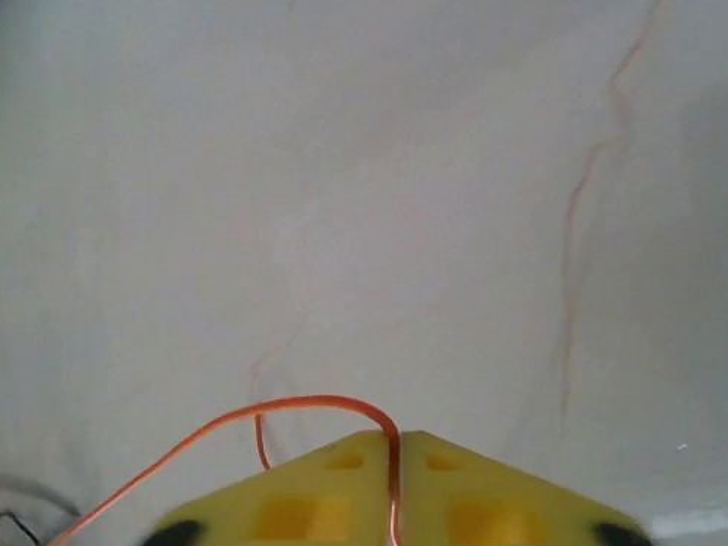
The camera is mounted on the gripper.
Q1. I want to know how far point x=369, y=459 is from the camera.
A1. Looks like 8.1 cm.

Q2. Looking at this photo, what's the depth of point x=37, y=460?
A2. Roughly 29.3 cm from the viewpoint.

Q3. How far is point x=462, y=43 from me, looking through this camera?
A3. It's 13.8 cm away.

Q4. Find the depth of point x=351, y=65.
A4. About 15.6 cm from the camera.

